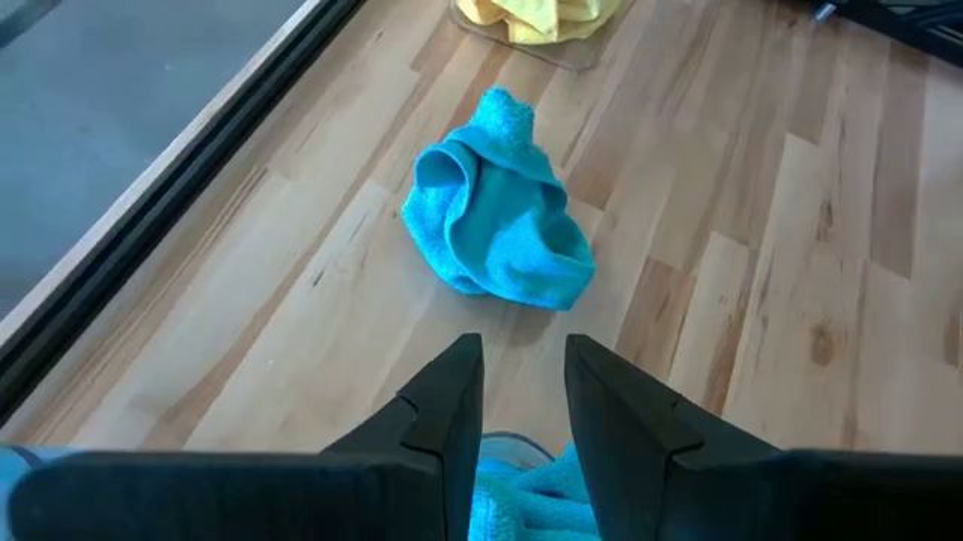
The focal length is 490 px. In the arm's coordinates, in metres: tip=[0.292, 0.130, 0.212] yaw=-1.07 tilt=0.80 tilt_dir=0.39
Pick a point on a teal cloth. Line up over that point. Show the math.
Teal cloth: at (500, 239)
Spot straight below the gripper: (462, 453)
Gap right in the image ~ 0.018 m
Gap up in the image ~ 0.126 m
Image right, in the arm's axes = (cos(yaw), sin(yaw)) = (cos(-1.07), sin(-1.07)) = (0.480, -0.877)
Image up, in the arm's axes = (-sin(yaw), cos(yaw)) = (0.877, 0.480)
Move = gap right * image right + gap up * image up = 0.018 * (0.480, -0.877) + 0.126 * (0.877, 0.480) = (0.119, 0.045) m
Goal = tip + move = (0.292, 0.130) + (0.119, 0.045) = (0.411, 0.175) m
Distance to move = sqrt(0.119**2 + 0.045**2) = 0.127 m
Lined up to begin with (within 0.02 m)? 0.127 >= 0.02, so no
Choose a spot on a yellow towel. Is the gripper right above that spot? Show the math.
Yellow towel: at (543, 27)
Spot straight below the gripper: (462, 453)
Gap right in the image ~ 0.060 m
Gap up in the image ~ 0.342 m
Image right, in the arm's axes = (cos(yaw), sin(yaw)) = (cos(-1.07), sin(-1.07)) = (0.480, -0.877)
Image up, in the arm's axes = (-sin(yaw), cos(yaw)) = (0.877, 0.480)
Move = gap right * image right + gap up * image up = 0.060 * (0.480, -0.877) + 0.342 * (0.877, 0.480) = (0.329, 0.112) m
Goal = tip + move = (0.292, 0.130) + (0.329, 0.112) = (0.621, 0.242) m
Distance to move = sqrt(0.329**2 + 0.112**2) = 0.348 m
Lined up (within 0.02 m)? 0.348 >= 0.02, so no
